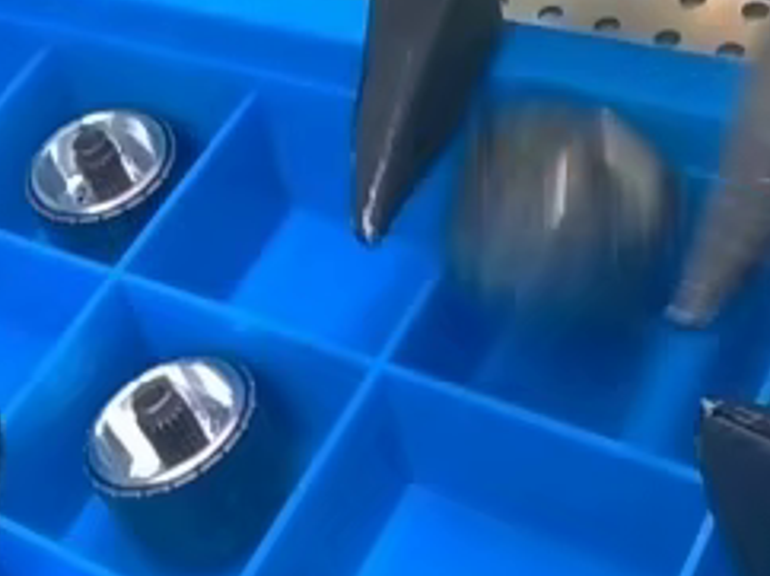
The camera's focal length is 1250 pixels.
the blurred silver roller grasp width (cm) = 3.6
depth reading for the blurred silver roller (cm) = 19.9
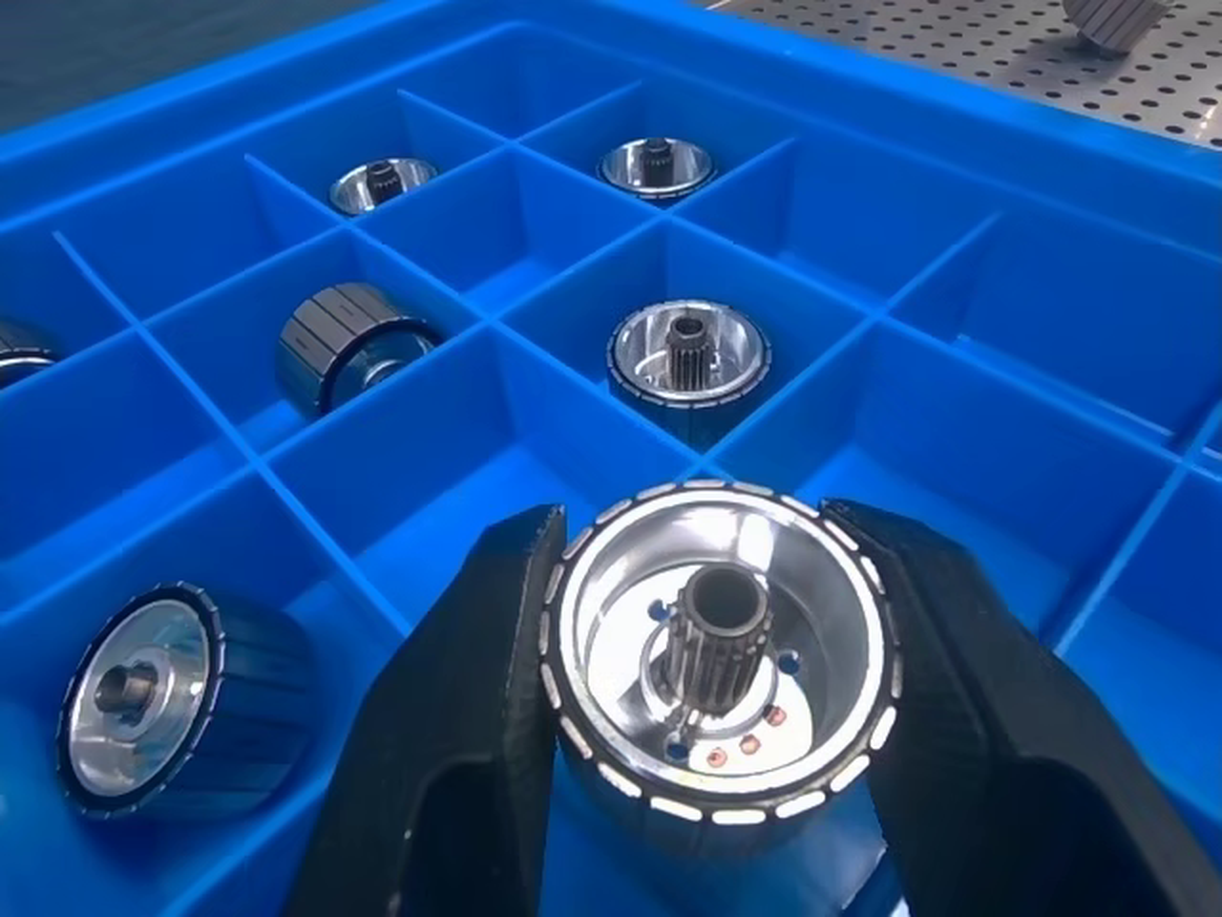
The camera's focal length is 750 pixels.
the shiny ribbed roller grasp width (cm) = 3.6
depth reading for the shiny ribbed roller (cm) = 7.7
